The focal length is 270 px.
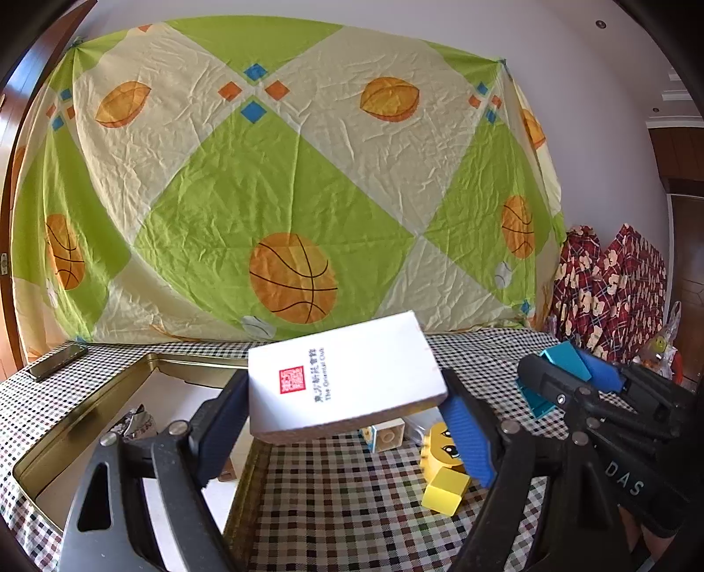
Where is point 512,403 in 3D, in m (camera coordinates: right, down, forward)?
(0.228, 0.139, 0.293)

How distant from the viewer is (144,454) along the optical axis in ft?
0.186

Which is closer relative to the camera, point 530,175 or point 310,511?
point 310,511

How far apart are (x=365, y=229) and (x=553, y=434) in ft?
1.428

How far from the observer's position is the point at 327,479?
194mm

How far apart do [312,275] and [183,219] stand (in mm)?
252

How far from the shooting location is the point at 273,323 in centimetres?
47.1

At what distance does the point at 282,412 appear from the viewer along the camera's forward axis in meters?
0.093

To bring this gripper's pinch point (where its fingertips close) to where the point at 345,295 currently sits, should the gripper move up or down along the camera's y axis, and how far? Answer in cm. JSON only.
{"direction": "up", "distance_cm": 4.4}

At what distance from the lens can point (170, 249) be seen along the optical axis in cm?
39.3

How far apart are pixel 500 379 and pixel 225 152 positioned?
59.3 centimetres

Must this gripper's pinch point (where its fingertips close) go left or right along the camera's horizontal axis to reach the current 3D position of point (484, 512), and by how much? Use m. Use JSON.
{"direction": "right", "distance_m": 0.032}

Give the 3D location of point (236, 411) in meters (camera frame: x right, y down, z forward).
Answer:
(-0.041, 0.042, 0.090)

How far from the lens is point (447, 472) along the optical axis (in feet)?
0.547

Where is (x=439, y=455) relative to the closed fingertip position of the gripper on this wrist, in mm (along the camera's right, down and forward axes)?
(78, 92, 54)

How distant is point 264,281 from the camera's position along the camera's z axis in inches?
17.46

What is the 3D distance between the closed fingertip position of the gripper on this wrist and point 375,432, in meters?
0.130

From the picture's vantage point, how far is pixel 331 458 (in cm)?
22.2

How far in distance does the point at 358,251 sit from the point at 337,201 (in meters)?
0.097

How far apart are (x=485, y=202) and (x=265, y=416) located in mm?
616

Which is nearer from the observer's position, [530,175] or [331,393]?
[331,393]

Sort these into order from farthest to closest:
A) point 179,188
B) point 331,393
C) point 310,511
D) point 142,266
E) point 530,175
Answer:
point 530,175
point 142,266
point 179,188
point 310,511
point 331,393

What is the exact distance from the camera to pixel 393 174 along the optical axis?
0.462m

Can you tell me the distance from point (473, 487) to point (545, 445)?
16.6 cm

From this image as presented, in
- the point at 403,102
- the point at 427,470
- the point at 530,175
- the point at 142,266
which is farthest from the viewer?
the point at 530,175

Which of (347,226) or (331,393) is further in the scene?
(347,226)

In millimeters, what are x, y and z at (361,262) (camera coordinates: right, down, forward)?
(30, -69, 480)
